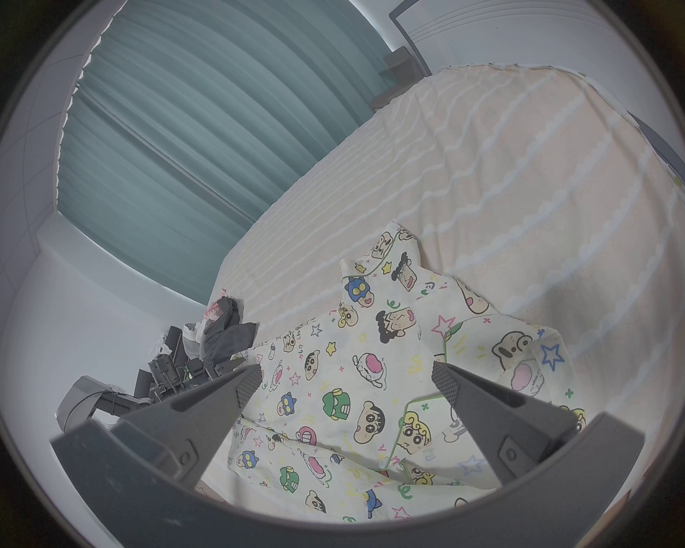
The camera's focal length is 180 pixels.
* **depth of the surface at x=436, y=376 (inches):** 3.3
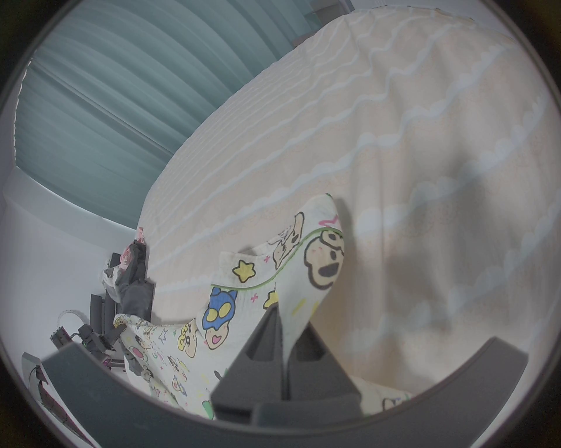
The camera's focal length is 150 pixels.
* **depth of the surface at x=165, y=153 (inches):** 44.4
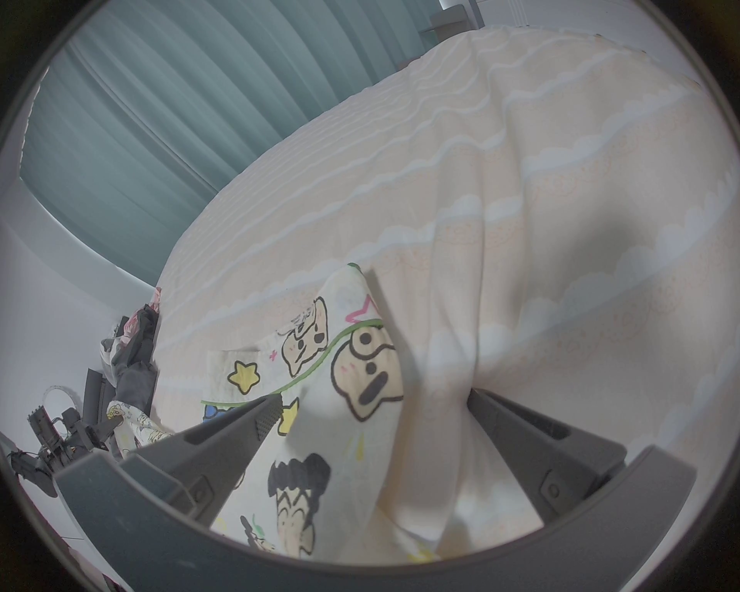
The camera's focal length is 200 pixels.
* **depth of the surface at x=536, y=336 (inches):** 2.6
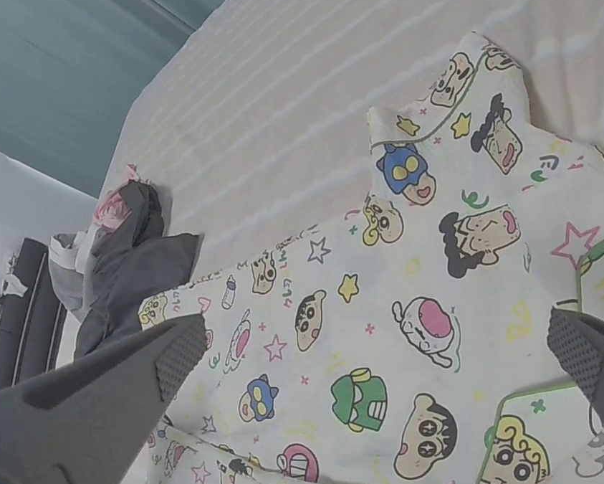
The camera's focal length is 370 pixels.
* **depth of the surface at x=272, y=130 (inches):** 19.5
